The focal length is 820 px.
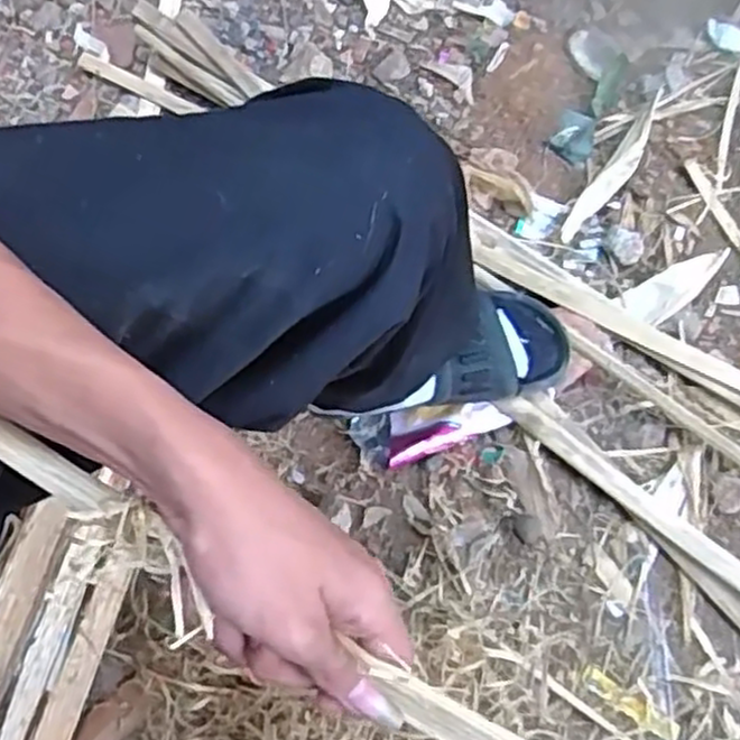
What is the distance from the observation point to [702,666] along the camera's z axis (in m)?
0.762

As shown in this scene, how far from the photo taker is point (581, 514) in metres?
0.793

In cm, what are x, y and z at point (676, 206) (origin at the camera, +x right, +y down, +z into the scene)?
(32.4, -17.4, 87.3)

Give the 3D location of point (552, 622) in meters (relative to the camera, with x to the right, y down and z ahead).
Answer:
(0.167, 0.232, 0.774)

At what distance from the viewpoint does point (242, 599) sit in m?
0.312

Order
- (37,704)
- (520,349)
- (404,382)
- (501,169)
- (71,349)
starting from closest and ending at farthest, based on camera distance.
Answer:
(71,349) → (37,704) → (404,382) → (520,349) → (501,169)

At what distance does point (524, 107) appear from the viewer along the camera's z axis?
89.8 cm

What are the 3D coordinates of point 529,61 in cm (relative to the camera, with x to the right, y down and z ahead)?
(17.8, -34.5, 90.5)

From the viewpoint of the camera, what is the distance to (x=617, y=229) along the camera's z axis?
0.864m

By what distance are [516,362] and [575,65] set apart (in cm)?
38.2

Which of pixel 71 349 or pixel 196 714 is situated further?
pixel 196 714

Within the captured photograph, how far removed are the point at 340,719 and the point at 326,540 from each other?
0.433m

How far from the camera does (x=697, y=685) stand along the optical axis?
0.752 m

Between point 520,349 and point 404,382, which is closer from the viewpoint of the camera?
point 404,382

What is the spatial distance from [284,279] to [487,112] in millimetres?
631

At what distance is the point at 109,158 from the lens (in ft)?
1.137

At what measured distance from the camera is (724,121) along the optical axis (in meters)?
0.905

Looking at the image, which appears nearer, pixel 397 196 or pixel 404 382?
pixel 397 196

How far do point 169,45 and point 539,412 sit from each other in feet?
1.811

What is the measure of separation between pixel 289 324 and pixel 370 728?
47.1 centimetres

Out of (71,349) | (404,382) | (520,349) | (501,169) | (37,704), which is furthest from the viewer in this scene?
(501,169)

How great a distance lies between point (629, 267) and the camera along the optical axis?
0.852 meters

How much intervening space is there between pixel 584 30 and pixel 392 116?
666 millimetres
